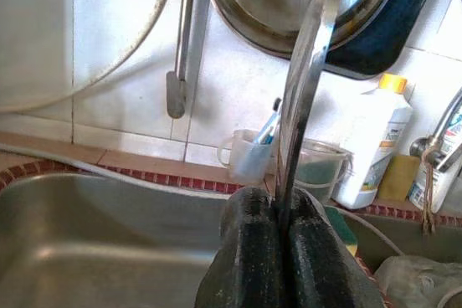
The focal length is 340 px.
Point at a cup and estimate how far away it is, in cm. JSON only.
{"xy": [249, 159], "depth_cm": 56.2}
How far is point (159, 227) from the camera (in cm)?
57.0
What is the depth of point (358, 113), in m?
0.554
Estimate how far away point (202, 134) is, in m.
0.599
